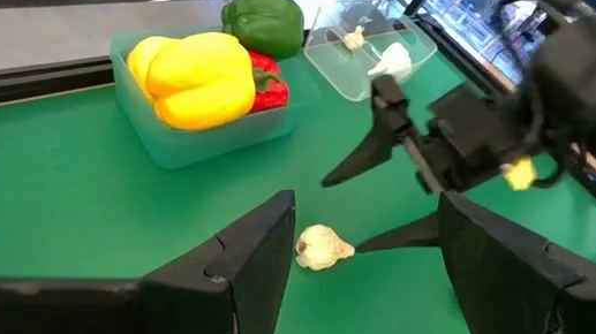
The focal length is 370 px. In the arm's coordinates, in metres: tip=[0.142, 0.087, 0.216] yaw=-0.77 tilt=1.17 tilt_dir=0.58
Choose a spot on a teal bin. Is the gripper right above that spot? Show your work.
Teal bin: at (178, 147)
Going straight down, the gripper lands: below the picture
Error right in the picture ~ -0.055 m
Error up in the picture ~ 0.162 m
Picture right, in the arm's axes = (cos(yaw), sin(yaw)) = (cos(-0.77), sin(-0.77)) = (0.718, -0.696)
Picture up, in the arm's axes = (-sin(yaw), cos(yaw)) = (0.696, 0.718)
Move = error right * picture right + error up * picture up = -0.055 * (0.718, -0.696) + 0.162 * (0.696, 0.718) = (0.073, 0.155) m
New position = tip + move = (0.142, 0.087) + (0.073, 0.155) = (0.215, 0.242) m
Distance to move = sqrt(0.073**2 + 0.155**2) = 0.171 m
Lined up (within 0.02 m)? 0.171 >= 0.02, so no
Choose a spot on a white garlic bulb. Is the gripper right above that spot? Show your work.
White garlic bulb: at (322, 249)
Going straight down, the gripper lands: below the picture
Error right in the picture ~ 0.091 m
Error up in the picture ~ 0.105 m
Picture right, in the arm's axes = (cos(yaw), sin(yaw)) = (cos(-0.77), sin(-0.77)) = (0.718, -0.696)
Picture up, in the arm's axes = (-sin(yaw), cos(yaw)) = (0.696, 0.718)
Move = error right * picture right + error up * picture up = 0.091 * (0.718, -0.696) + 0.105 * (0.696, 0.718) = (0.138, 0.012) m
New position = tip + move = (0.142, 0.087) + (0.138, 0.012) = (0.280, 0.099) m
Distance to move = sqrt(0.138**2 + 0.012**2) = 0.139 m
Lined up (within 0.02 m)? 0.139 >= 0.02, so no
